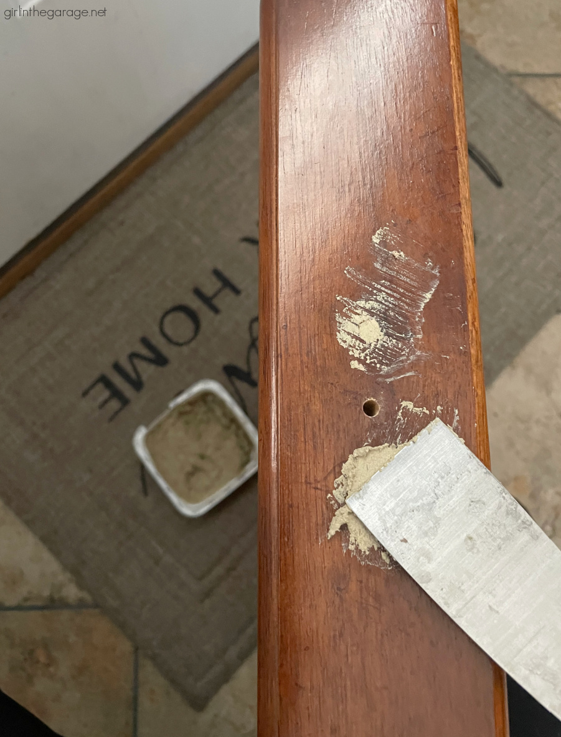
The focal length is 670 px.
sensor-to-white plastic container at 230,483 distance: 460 millimetres.
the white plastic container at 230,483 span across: 87 millimetres.
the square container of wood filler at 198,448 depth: 474 millimetres.
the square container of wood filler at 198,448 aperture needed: 89 millimetres.
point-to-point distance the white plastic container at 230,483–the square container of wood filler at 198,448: 35 millimetres.
